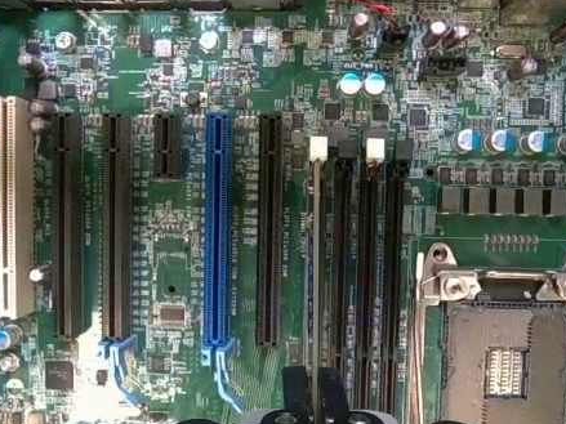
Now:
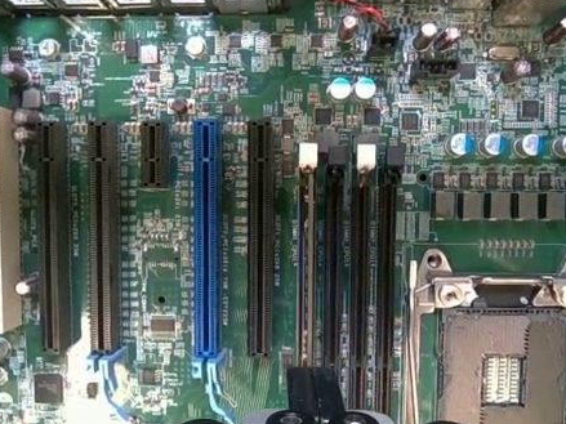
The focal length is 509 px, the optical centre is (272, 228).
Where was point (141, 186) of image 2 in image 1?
[153, 177]
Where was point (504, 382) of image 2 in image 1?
[507, 374]
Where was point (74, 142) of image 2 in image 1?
[88, 133]
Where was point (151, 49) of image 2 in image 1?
[165, 43]
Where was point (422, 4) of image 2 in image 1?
[431, 3]
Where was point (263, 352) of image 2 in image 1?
[271, 341]
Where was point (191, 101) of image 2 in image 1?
[204, 94]
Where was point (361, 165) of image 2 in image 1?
[370, 159]
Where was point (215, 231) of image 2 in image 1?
[226, 222]
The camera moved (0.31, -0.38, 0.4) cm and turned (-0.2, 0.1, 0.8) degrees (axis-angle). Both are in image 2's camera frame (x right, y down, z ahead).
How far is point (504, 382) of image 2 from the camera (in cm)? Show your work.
Match in image 1: (507, 374)
Lens distortion: small
Corrected for the turn = (507, 374) rotated by (0.2, -0.1, -0.8) degrees = (508, 369)
Shift in y = 369 - 382 = -13 px
Pixels from centre = 369 - 228 = 141 px
Depth = (focal length * move down - pixels from centre * move ahead) / shift = (509 * (-0.38) - 141 * 0.4) / (-13) = (-193.42 - 56.4) / (-13) = -249.82 / (-13) = 19.2 cm
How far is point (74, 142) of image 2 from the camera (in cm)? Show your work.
Match in image 1: (88, 133)
Lens distortion: small
Corrected for the turn = (88, 133) rotated by (0.2, -0.1, -0.8) degrees = (86, 134)
Shift in x = 86 - 74 = 12 px
Pixels from centre = 86 - 272 = -186 px
Depth = (focal length * move right - pixels from centre * move ahead) / shift = (509 * 0.31 - (-186) * 0.4) / 12 = (157.79 - (-74.4)) / 12 = 232.19 / 12 = 19.3 cm
